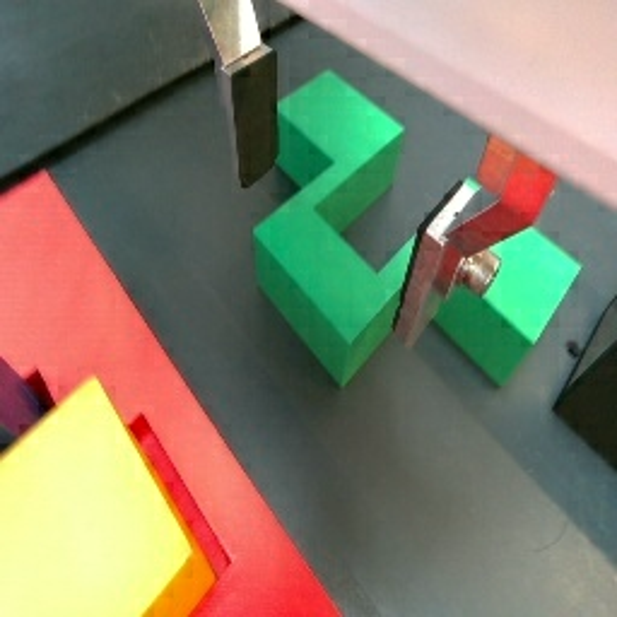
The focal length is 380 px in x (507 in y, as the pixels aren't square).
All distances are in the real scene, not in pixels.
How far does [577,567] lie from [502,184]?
4.68 inches

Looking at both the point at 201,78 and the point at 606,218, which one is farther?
the point at 201,78

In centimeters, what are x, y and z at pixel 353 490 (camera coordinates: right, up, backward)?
(2.1, -5.4, -15.2)

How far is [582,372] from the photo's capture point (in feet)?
0.53

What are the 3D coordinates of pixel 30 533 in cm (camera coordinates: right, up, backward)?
(-4.9, -3.0, -6.7)

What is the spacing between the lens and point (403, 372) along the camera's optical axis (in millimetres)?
176

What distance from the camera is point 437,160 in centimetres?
24.3

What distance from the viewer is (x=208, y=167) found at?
0.23 meters

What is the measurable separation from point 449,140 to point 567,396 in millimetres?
147

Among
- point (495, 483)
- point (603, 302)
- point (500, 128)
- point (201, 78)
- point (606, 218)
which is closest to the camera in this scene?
point (500, 128)

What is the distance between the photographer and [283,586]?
0.292 ft

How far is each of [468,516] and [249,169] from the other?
0.462 ft

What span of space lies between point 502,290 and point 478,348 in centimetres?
2.4

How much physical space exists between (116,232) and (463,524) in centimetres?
20.2

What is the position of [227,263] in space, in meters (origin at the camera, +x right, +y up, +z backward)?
(-0.039, 0.019, -0.202)

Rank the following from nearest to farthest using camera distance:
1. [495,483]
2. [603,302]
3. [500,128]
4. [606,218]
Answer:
[500,128], [495,483], [603,302], [606,218]

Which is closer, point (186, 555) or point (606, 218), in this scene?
point (186, 555)

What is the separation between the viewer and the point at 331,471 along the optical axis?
155 mm

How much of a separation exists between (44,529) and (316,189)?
0.489 feet

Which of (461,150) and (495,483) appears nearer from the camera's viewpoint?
(495,483)

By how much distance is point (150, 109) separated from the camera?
26.0 centimetres

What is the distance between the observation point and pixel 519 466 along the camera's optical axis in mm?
158

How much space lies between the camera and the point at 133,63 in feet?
0.81
